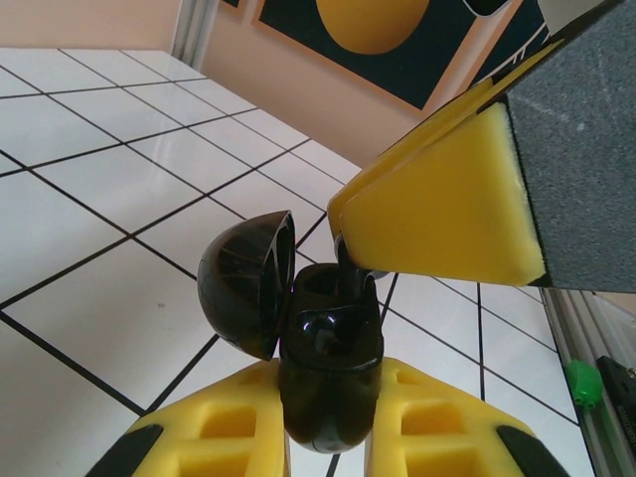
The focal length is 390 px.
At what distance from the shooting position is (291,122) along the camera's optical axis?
694 mm

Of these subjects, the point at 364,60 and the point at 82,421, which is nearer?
the point at 82,421

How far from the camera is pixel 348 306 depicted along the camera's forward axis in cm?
8.3

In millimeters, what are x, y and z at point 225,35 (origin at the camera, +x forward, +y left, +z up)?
(674, 157, 355)

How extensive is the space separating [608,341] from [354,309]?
577 mm

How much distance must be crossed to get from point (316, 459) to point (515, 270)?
194 millimetres

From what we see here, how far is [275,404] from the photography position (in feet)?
0.227

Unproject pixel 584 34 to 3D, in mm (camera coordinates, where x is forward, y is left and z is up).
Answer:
(65, -45, 35)

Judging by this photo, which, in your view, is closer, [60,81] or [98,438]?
[98,438]

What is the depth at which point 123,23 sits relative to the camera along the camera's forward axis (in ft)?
1.837

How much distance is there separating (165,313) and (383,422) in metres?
0.218

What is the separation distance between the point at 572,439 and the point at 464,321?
0.129 metres

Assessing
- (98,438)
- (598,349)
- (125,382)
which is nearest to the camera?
(98,438)

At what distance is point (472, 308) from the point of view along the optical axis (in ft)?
1.398

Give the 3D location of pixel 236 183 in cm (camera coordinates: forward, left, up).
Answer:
(41.9, 8.5, 6.1)

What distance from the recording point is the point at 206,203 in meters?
0.368

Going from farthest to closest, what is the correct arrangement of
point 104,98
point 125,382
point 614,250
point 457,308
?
1. point 104,98
2. point 457,308
3. point 125,382
4. point 614,250

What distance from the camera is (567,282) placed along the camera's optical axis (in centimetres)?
7.1

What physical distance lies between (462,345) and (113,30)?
60.8 centimetres

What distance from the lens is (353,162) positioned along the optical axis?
68.5 cm

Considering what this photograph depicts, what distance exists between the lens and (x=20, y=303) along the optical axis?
21.7 cm

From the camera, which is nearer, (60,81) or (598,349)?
(60,81)

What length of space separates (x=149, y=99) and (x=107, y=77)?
0.195ft
